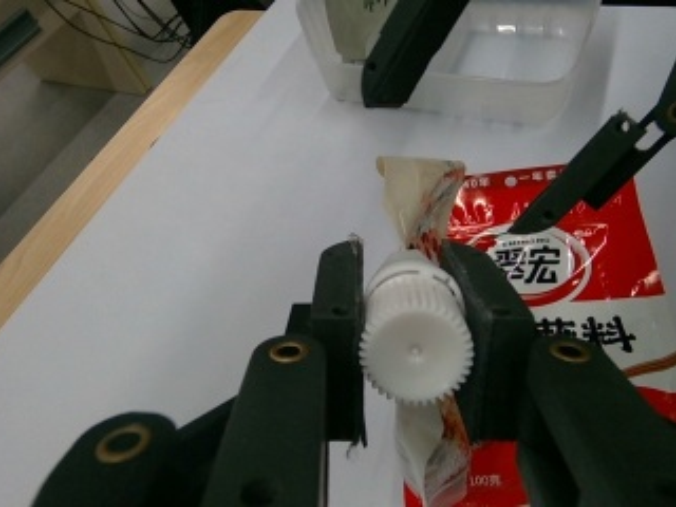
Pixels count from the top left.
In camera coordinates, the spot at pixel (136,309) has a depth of 36.3 centimetres.
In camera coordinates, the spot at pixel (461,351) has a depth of 8.1 centimetres.
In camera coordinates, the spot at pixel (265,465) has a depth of 5.1 centimetres.
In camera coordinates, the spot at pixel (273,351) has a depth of 7.4 centimetres.
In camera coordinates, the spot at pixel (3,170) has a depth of 157.2 centimetres.
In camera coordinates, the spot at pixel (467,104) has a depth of 37.7 centimetres.
